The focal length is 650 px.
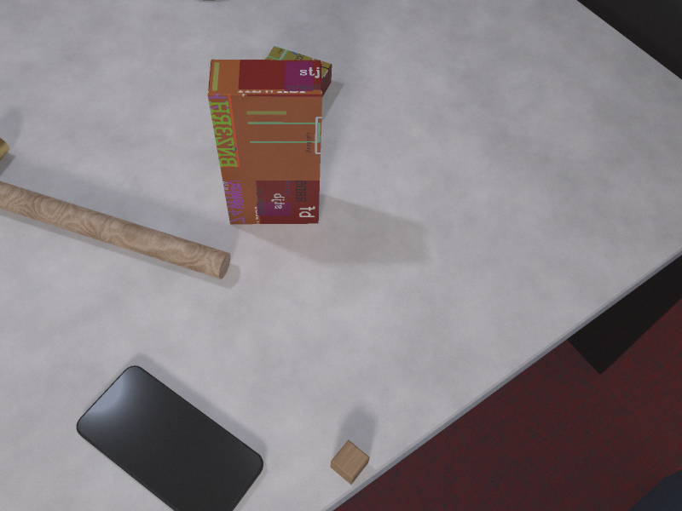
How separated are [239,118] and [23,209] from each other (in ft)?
0.801

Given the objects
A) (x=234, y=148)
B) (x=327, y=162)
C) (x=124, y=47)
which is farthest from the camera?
(x=124, y=47)

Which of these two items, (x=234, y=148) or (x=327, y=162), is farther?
(x=327, y=162)

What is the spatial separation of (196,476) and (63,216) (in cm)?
26.8

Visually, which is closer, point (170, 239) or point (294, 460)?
point (294, 460)

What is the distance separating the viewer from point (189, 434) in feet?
1.667

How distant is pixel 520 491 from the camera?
1.162 m

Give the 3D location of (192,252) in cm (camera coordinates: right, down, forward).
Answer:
(-13.2, -0.3, 57.6)

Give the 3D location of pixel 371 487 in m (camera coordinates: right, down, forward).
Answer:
(0.054, 0.414, 1.154)

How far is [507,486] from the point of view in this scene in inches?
45.90

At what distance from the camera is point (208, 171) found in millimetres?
657

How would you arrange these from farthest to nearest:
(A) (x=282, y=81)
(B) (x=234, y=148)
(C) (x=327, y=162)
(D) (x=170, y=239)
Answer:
(C) (x=327, y=162), (D) (x=170, y=239), (B) (x=234, y=148), (A) (x=282, y=81)

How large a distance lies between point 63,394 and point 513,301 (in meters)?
0.397

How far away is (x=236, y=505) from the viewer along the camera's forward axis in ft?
1.600

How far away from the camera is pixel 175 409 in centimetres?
51.8

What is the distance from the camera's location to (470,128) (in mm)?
705

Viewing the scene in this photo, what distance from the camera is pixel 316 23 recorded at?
0.784 metres

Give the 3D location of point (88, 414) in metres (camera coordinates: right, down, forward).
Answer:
(-0.200, 0.126, 0.513)

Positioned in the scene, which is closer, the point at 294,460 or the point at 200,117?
the point at 294,460

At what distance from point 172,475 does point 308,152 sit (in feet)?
0.906

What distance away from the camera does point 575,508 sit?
1152 mm

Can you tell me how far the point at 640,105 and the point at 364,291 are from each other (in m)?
0.405

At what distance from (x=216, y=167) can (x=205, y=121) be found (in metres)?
0.065
